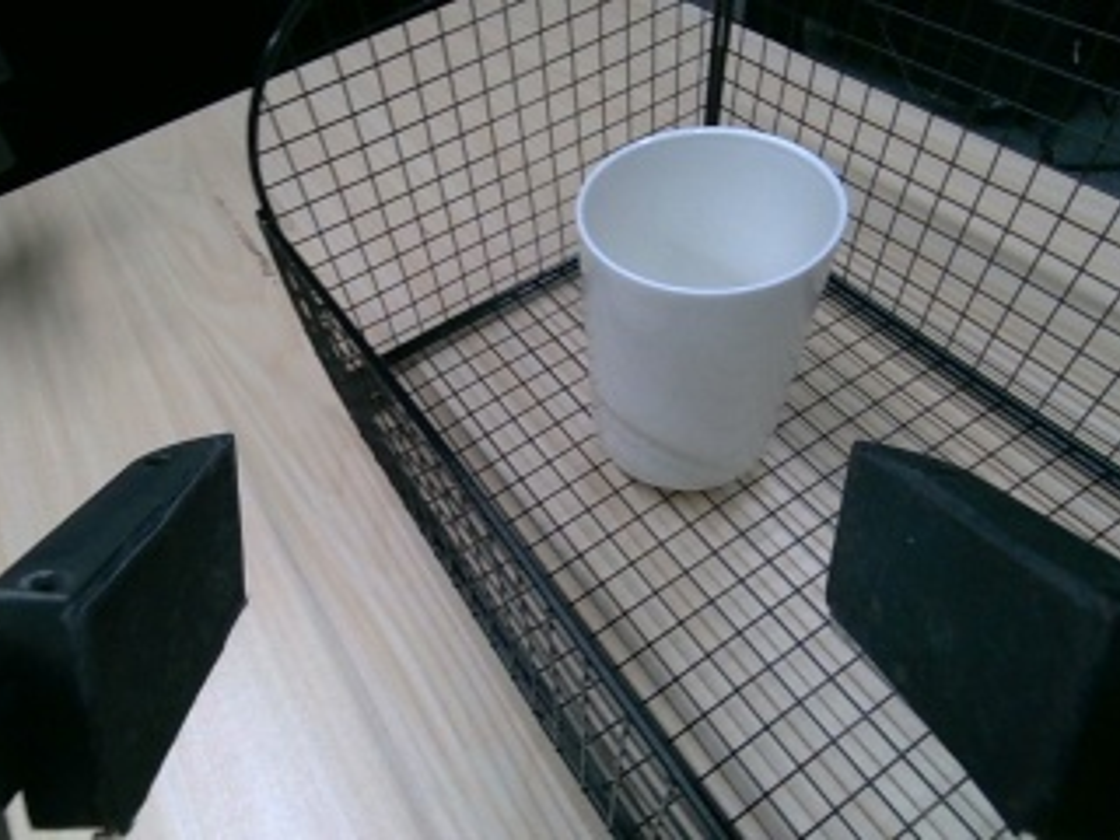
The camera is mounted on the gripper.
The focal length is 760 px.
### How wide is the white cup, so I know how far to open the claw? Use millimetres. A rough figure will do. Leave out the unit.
65

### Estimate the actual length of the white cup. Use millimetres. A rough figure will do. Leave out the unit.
115

